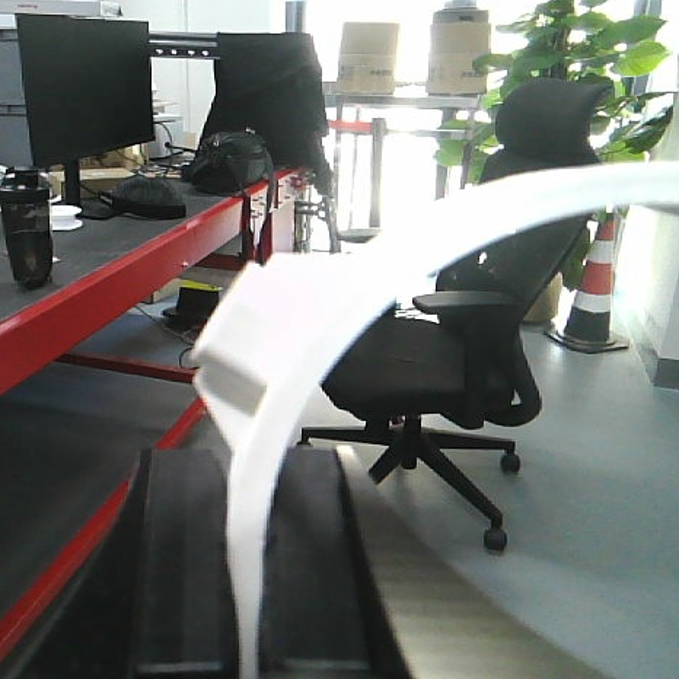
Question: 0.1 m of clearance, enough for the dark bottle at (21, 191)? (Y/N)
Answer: Y

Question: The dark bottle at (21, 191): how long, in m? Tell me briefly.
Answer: Estimated 0.20 m.

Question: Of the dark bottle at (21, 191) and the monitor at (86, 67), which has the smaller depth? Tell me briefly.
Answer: It looks like the dark bottle is nearer.

